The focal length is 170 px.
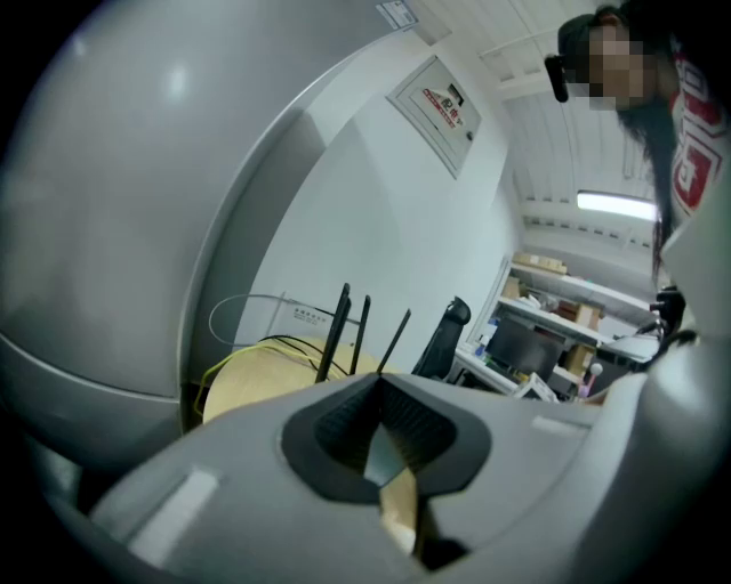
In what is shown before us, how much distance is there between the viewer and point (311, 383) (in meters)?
0.318

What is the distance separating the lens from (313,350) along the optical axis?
442 millimetres

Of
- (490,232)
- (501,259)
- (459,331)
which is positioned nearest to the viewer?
(459,331)

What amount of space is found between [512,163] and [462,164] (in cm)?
157.3

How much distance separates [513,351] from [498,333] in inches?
8.03

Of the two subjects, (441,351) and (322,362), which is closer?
(322,362)

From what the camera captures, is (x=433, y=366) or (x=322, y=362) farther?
(x=433, y=366)

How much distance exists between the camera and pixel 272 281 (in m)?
0.460

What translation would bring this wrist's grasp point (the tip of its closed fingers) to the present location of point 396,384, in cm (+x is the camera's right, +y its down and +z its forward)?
(0.7, 0.0, -2.2)

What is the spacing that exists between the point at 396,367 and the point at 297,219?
80.5 cm

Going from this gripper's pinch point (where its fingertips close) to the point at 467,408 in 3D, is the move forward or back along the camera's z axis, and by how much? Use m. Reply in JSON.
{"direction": "back", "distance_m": 0.052}

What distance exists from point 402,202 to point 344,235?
252 mm

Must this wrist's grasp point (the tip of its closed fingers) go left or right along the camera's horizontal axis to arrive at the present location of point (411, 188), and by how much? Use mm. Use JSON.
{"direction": "right", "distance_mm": 145}

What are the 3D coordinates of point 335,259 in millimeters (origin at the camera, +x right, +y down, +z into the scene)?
(-111, -92, 532)

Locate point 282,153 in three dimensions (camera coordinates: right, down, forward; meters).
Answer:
(-0.322, -0.496, 0.494)

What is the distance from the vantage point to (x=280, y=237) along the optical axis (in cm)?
43.9

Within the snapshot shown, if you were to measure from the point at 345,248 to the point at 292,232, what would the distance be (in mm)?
167

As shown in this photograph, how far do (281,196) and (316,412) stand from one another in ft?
2.243

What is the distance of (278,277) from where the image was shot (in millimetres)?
465

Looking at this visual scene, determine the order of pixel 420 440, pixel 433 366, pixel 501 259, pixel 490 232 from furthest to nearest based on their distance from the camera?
1. pixel 501 259
2. pixel 490 232
3. pixel 433 366
4. pixel 420 440

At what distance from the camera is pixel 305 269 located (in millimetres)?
497

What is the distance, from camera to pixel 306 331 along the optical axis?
0.538 m

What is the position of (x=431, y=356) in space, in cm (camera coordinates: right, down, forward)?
(39.0, 44.0, 103.4)

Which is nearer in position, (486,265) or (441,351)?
(441,351)

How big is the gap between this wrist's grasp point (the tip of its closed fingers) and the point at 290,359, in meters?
0.327

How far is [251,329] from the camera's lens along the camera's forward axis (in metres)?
0.459

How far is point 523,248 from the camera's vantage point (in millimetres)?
1917
